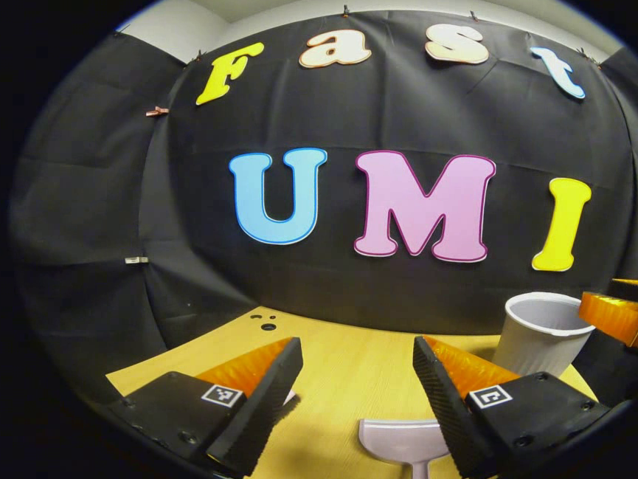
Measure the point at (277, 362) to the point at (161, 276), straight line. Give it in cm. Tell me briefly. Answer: Going straight from the point at (277, 362) to the point at (161, 276) covers 91.6 cm.
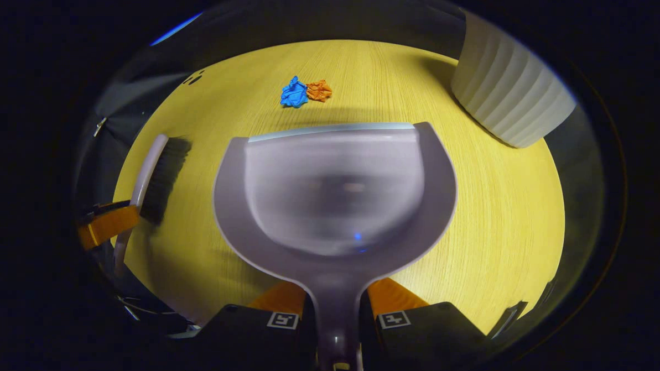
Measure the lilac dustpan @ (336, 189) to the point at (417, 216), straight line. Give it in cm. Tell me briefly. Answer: Going straight from the lilac dustpan @ (336, 189) to the point at (417, 216) covers 7.7 cm.
